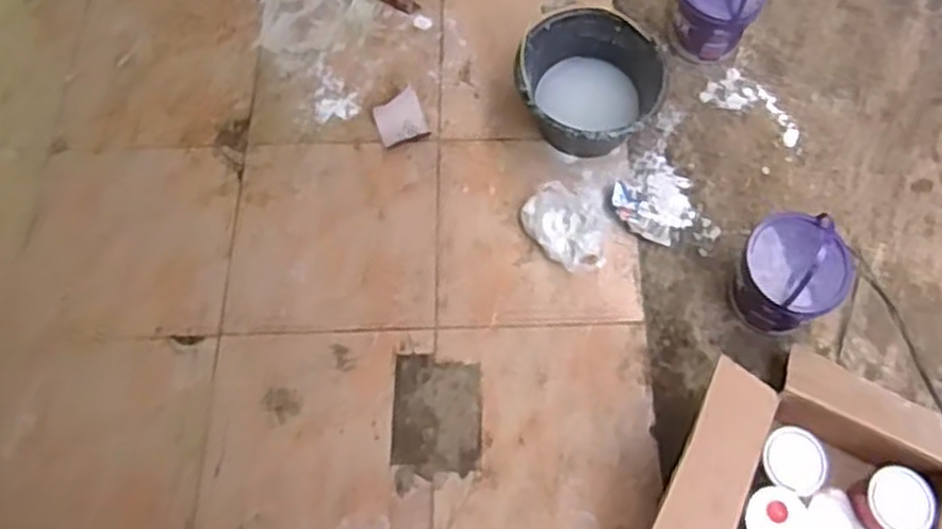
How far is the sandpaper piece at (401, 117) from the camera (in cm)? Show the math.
Edges: (404, 88), (423, 138)
True size ≈ 11.3 cm
Apparent size = √((423 − 404)² + (138 − 88)²) = 53 px
Focal length ≈ 820 px
Depth = focal length × true size / apparent size = 820 × 11.3 / 53 = 174.8 cm
